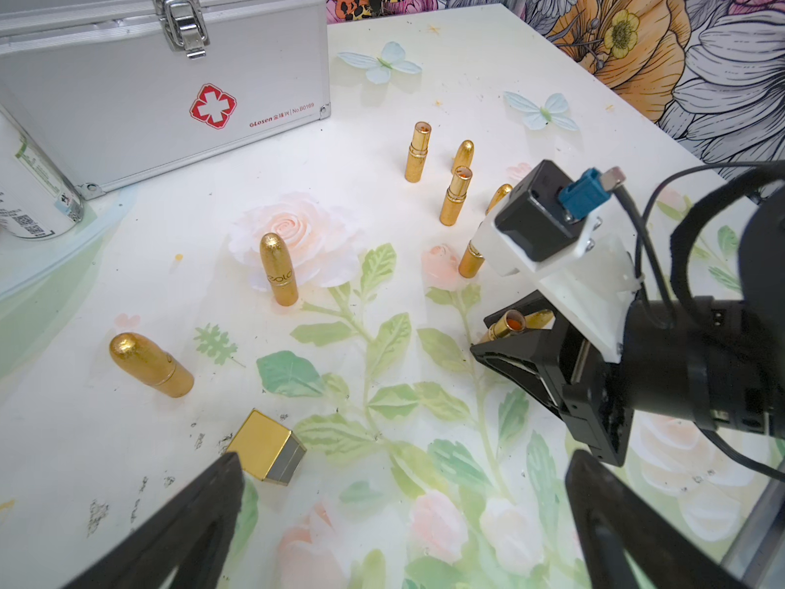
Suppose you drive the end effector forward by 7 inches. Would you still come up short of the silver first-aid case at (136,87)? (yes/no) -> yes
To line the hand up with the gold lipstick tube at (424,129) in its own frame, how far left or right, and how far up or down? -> 0.6 inches right; 2.7 inches up
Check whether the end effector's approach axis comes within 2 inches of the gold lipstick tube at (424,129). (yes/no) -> no
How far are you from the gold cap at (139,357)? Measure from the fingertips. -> 6.6 inches
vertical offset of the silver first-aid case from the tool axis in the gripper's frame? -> 3.9 inches up
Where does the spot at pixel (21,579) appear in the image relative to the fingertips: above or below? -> below
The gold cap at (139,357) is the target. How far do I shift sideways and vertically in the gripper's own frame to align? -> 5.7 inches left; 1.0 inches down
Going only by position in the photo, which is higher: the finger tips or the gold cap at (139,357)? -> the gold cap at (139,357)
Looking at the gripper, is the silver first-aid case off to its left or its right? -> left
